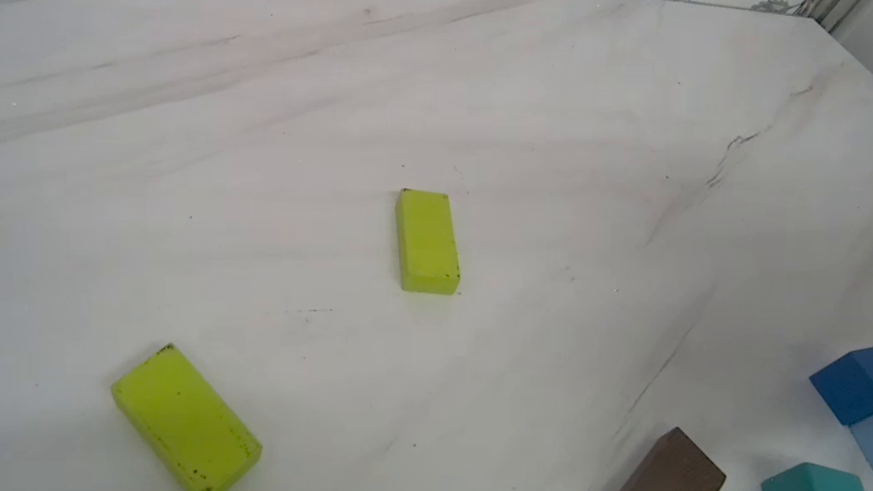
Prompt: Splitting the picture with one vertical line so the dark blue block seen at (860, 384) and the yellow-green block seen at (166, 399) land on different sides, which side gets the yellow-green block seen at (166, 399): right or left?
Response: Left.

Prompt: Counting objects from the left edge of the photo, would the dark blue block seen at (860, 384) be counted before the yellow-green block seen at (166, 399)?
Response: No.

